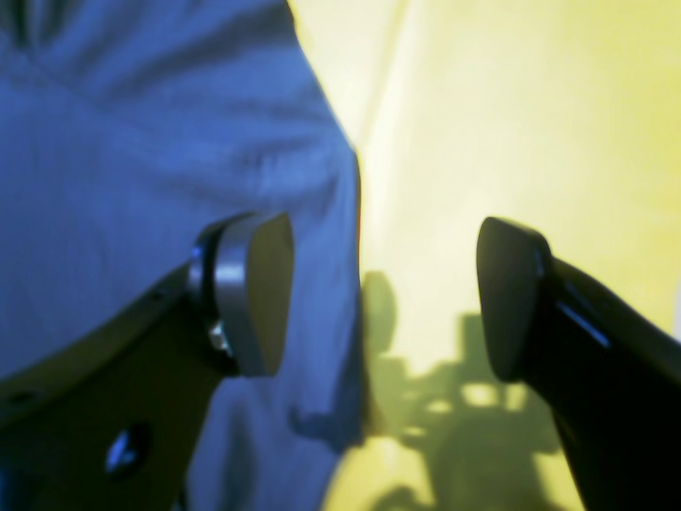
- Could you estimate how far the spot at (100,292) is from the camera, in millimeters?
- Roughly 237 mm from the viewpoint.
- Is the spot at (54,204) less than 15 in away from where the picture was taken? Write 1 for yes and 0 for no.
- 1
